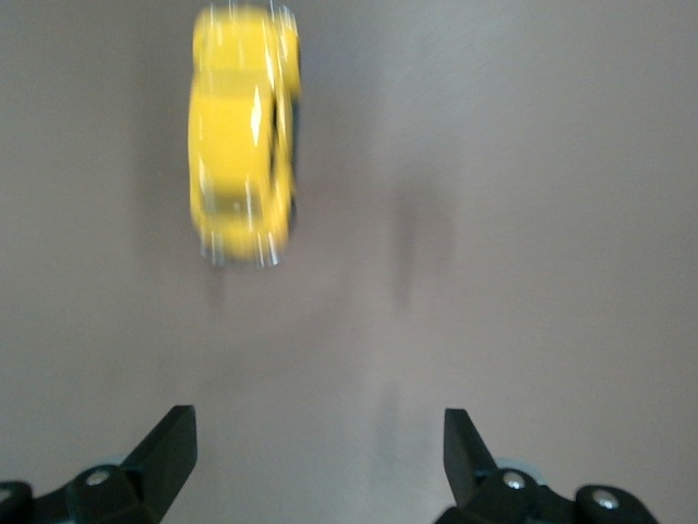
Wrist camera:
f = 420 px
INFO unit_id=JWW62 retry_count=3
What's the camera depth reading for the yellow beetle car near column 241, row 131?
156 mm
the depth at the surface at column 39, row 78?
201 mm
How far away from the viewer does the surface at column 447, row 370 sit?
216 mm
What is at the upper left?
It is a yellow toy car, blurred in the photo.
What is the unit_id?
JWW62
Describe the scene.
A yellow toy car sits on a plain grey surface, seen from above and slightly blurred. Two black gripper fingers reach in from the bottom corners. Soft shadows and faint reflections show on the surface.
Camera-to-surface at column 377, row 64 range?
201 mm
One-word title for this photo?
Overhead
